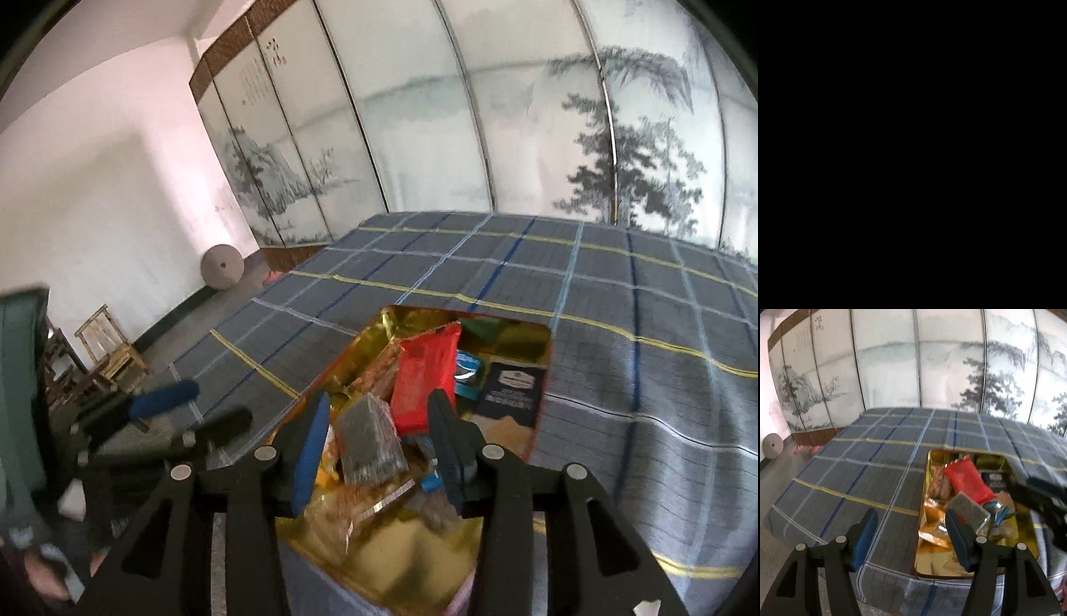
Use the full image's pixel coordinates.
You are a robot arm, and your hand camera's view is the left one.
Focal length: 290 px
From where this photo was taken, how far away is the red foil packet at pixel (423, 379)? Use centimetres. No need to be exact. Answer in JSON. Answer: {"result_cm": 22}
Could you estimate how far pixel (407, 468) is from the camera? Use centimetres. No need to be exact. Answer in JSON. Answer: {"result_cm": 17}
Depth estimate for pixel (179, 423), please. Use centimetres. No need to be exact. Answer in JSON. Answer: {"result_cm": 26}
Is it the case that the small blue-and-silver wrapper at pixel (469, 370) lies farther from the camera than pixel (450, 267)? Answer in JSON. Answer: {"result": false}
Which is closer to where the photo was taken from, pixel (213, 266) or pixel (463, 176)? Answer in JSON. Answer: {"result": "pixel (463, 176)"}
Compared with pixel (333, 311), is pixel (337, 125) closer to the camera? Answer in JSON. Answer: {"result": false}
